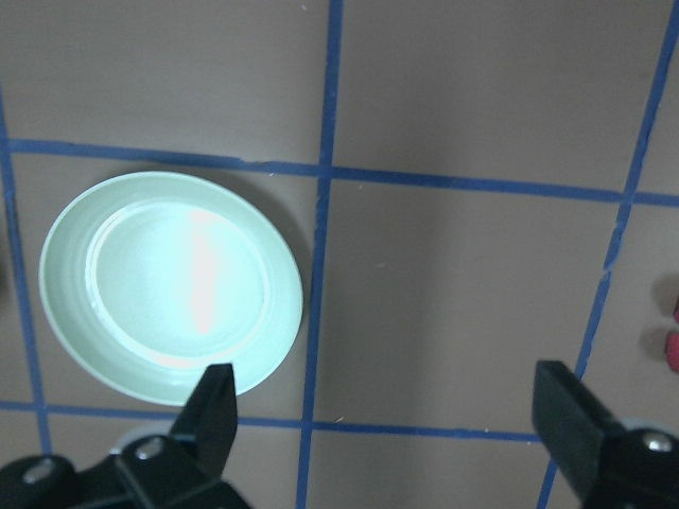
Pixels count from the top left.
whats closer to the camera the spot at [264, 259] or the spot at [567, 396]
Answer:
That's the spot at [567, 396].
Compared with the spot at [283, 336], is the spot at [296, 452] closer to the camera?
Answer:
Nope.
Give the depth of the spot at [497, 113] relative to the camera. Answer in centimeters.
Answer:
Approximately 36.8 cm.
